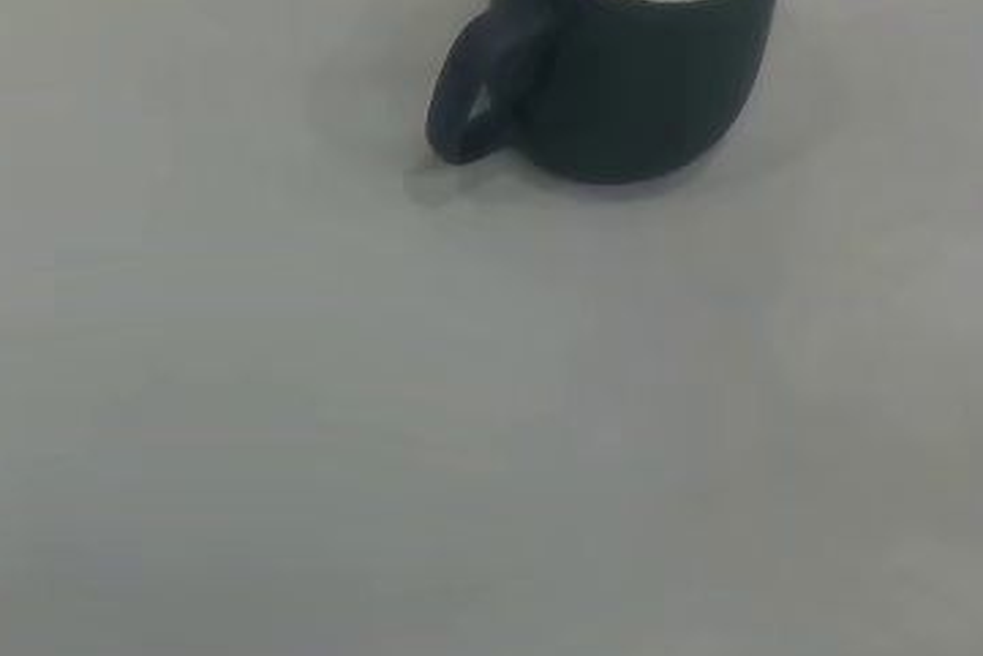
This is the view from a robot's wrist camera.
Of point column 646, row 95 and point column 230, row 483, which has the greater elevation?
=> point column 646, row 95
